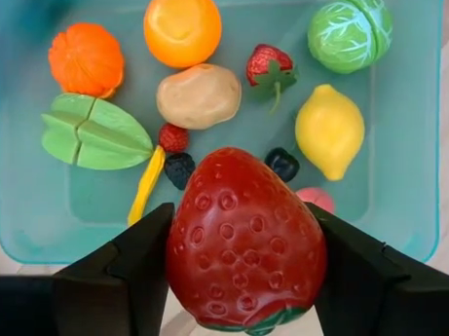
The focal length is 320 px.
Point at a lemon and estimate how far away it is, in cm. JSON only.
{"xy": [329, 130], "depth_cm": 19.9}
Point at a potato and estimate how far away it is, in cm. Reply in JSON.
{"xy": [199, 94], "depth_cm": 20.5}
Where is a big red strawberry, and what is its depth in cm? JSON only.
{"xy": [244, 241], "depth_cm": 7.1}
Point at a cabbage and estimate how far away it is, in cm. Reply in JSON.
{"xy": [350, 30], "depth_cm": 19.1}
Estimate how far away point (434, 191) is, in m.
0.229
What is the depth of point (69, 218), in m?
0.246
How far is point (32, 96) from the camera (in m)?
0.230
